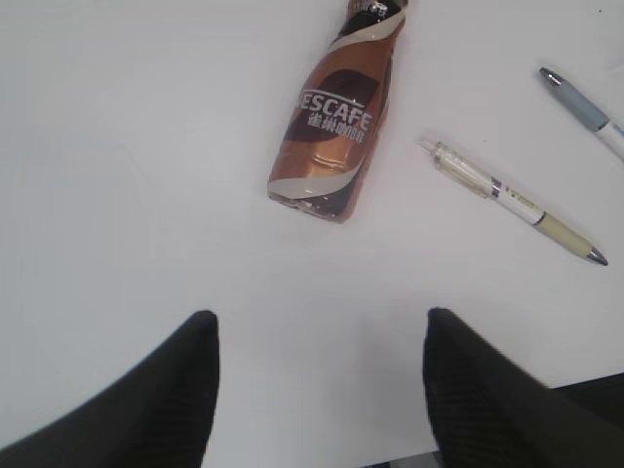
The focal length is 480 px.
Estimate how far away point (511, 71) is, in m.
0.34
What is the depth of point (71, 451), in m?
0.06
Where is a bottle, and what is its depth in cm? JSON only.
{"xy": [330, 140], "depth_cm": 28.3}
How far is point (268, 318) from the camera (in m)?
0.35
